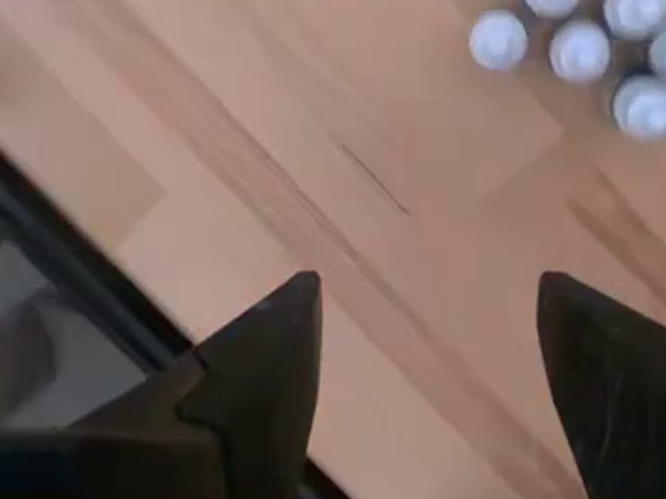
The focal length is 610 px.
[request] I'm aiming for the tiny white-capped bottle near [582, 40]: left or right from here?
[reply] right
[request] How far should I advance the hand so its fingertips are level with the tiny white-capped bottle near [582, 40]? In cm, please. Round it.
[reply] 9 centimeters
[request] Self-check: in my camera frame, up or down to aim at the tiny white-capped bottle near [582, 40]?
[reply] up
